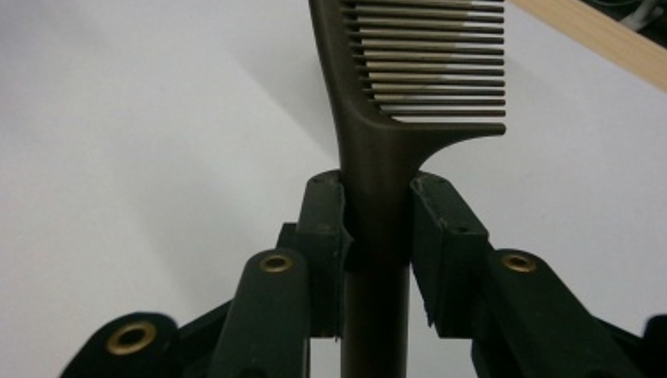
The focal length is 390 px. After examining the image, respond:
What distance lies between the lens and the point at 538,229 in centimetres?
23.1

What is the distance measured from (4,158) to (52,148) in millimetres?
27

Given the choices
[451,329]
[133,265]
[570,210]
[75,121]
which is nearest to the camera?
[451,329]

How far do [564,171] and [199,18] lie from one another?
0.306 metres

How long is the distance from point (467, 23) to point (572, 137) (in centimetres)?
22.1

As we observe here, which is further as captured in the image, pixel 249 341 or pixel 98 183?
pixel 98 183

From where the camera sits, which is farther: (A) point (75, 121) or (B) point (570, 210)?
(A) point (75, 121)

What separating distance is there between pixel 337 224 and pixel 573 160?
24.4 cm

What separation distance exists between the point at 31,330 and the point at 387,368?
0.194 m

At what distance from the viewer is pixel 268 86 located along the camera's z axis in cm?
28.5

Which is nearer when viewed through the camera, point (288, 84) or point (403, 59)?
point (403, 59)

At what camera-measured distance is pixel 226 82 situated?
0.937 feet

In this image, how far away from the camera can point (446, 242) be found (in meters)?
0.072

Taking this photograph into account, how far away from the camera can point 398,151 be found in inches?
3.56

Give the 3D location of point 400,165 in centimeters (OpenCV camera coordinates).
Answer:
(1.6, -0.6, 9.1)

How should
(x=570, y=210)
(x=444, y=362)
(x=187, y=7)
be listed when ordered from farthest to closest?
(x=187, y=7) → (x=570, y=210) → (x=444, y=362)

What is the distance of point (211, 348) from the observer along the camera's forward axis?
66 mm

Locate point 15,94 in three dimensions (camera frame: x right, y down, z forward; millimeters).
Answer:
(-224, -66, 274)

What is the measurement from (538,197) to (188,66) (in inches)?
10.43

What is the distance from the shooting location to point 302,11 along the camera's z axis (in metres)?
0.331

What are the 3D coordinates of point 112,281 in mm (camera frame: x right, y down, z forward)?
(-118, 49, 210)

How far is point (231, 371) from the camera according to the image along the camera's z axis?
4.8cm

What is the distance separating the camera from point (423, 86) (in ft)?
0.302
